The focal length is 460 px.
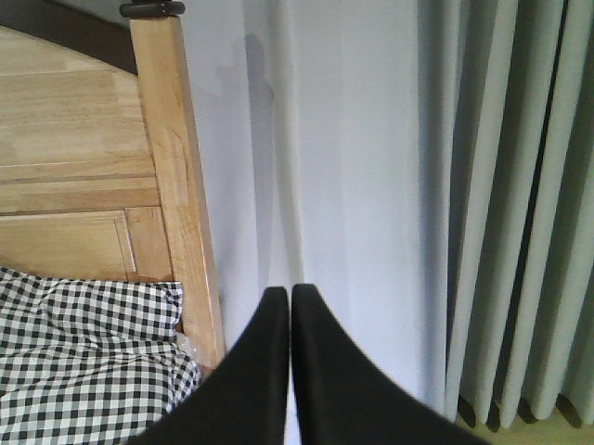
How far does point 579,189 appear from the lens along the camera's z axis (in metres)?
0.96

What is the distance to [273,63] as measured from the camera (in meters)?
0.79

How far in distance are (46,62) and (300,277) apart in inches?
21.32

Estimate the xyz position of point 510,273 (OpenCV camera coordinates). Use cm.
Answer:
(47.8, 15.2, 100.4)

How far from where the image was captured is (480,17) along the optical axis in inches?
33.25

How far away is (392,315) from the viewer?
908 millimetres

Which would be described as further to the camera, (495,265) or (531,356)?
(531,356)

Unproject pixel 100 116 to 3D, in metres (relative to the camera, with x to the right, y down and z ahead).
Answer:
(-0.291, -0.135, 0.721)

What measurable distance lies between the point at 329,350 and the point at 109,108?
0.71m

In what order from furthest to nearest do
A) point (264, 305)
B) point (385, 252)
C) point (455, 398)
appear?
point (455, 398) > point (385, 252) > point (264, 305)

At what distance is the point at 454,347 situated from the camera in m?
1.07

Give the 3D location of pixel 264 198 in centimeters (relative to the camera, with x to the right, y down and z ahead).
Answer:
(-4.4, -0.8, 88.7)

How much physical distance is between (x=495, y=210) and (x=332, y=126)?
436 mm

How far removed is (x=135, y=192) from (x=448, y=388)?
87.0cm

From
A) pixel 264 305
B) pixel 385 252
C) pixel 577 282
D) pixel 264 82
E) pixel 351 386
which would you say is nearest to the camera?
pixel 351 386

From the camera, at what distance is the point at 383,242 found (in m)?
0.88

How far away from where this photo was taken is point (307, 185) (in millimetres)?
815

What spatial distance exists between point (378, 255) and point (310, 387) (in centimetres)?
82.7

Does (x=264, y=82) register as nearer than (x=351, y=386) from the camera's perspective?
No

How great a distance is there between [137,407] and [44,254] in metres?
0.34

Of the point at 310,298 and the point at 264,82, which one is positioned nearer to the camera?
the point at 310,298

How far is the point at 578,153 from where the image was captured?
37.27 inches

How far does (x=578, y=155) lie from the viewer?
947 millimetres
